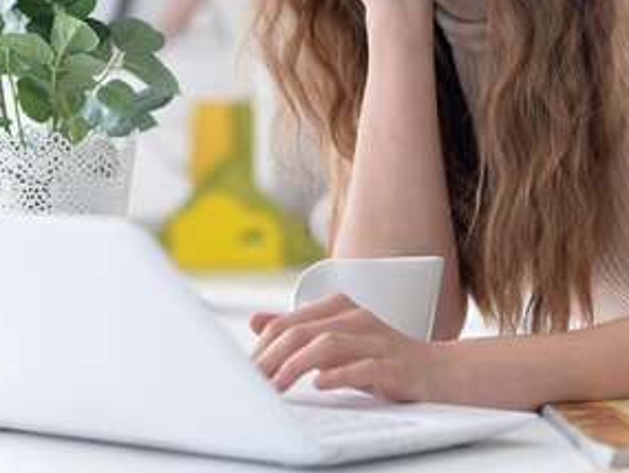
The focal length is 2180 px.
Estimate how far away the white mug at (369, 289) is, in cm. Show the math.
Endpoints: (297, 277), (437, 308)
Actual size ≈ 9.6 cm
Size in pixels = √((437 − 297)² + (308 − 277)²) = 143 px
Depth = focal length × actual size / size in pixels = 2180 × 9.6 / 143 = 146.3 cm
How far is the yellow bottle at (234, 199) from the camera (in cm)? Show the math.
Endpoints: (241, 100), (241, 272)
Actual size ≈ 28.5 cm
Size in pixels = 272 − 100 = 172 px
Depth = focal length × actual size / size in pixels = 2180 × 28.5 / 172 = 361.2 cm
